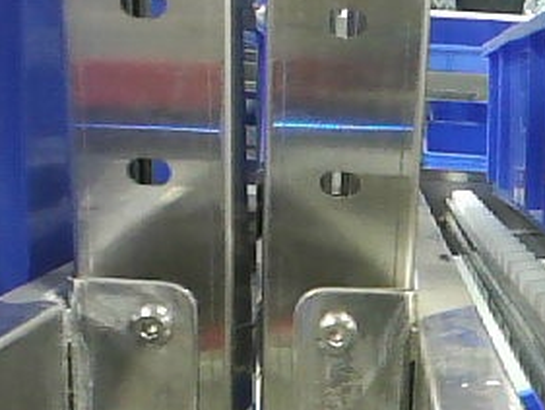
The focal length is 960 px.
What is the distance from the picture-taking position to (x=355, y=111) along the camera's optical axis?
0.283 metres

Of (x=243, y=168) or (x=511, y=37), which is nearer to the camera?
(x=243, y=168)

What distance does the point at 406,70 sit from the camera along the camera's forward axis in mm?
277

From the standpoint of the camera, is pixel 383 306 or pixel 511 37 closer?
pixel 383 306

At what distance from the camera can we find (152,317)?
0.290 meters

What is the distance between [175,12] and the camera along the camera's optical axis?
283 mm

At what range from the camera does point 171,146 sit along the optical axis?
28.2 cm

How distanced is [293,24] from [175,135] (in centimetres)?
4.8

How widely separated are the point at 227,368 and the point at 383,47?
4.22 inches

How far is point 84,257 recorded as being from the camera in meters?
0.305

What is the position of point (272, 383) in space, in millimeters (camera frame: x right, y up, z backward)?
(0, -58, -311)

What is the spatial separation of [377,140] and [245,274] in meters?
0.060

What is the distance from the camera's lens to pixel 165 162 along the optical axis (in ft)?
0.928

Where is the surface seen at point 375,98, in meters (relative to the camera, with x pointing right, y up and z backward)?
(0.030, 0.032, -0.284)

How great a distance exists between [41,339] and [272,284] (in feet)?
0.248

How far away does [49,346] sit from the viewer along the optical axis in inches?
12.26

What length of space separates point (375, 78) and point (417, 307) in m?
0.092

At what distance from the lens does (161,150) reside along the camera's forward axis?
0.282 m

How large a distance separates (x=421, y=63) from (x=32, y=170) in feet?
0.551

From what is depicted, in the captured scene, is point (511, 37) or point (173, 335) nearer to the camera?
point (173, 335)

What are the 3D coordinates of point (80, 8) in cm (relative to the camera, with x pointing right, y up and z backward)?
(-5.0, 5.1, -26.3)
